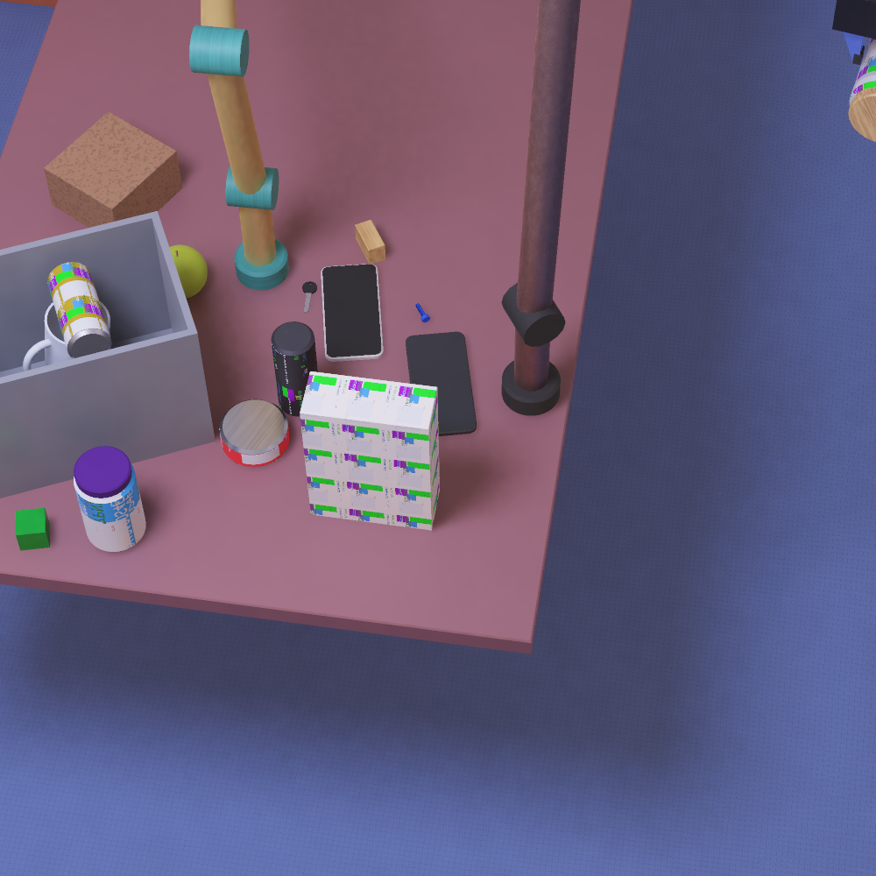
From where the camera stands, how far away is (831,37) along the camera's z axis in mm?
4113

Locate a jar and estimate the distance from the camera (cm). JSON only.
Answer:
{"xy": [109, 498], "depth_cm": 261.9}

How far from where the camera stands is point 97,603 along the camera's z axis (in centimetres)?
343.2

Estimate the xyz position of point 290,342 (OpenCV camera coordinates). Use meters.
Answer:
(-0.180, -0.116, 2.724)

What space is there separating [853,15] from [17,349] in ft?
3.66

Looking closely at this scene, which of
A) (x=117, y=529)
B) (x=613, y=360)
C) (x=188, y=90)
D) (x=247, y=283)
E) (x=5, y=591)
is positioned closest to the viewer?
(x=117, y=529)

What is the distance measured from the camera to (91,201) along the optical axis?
295.3 centimetres

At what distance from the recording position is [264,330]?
9.533 ft

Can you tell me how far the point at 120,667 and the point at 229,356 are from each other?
693 mm

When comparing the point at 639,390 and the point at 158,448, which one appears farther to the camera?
the point at 639,390

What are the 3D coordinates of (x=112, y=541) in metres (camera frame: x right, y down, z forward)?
(-0.391, 0.125, 2.686)

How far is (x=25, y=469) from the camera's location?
8.956ft

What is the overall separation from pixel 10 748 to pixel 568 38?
4.963 feet

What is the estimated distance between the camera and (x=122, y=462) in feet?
8.62

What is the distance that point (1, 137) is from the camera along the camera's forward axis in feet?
13.12

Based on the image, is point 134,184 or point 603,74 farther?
point 603,74

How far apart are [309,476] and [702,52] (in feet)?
5.69

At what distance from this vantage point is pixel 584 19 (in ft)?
10.59
